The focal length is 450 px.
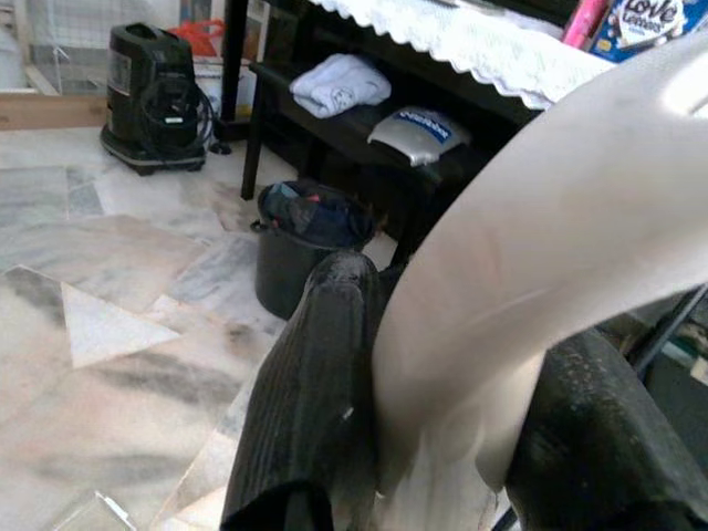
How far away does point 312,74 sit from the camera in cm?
110.9

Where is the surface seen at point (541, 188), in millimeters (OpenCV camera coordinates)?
(27, -10, 64)

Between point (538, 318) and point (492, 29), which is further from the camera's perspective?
point (492, 29)

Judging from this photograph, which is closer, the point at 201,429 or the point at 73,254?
the point at 201,429

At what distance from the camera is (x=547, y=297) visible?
6.3cm

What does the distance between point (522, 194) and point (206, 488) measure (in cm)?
87.3

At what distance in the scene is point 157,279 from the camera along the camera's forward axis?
43.05 inches

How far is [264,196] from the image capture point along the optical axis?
3.416 ft

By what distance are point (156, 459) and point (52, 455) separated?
0.17 m

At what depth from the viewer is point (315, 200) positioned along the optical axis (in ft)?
3.47

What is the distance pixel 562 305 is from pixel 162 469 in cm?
88.5

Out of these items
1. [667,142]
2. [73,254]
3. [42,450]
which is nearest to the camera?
[667,142]

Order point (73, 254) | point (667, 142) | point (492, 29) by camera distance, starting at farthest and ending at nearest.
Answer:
point (73, 254) → point (492, 29) → point (667, 142)

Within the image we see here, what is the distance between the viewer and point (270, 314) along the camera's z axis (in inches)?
44.30

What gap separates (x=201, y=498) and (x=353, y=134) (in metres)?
0.80

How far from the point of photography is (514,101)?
34.95 inches

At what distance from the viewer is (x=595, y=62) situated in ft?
2.65

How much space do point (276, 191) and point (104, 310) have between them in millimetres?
467

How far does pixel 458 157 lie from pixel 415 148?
0.12m

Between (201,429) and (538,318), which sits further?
(201,429)

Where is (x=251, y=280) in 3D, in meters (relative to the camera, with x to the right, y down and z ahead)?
(-0.280, 0.065, 1.193)

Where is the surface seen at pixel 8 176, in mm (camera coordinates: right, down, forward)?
(-961, -219, 1217)

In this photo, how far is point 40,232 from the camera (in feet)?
3.58
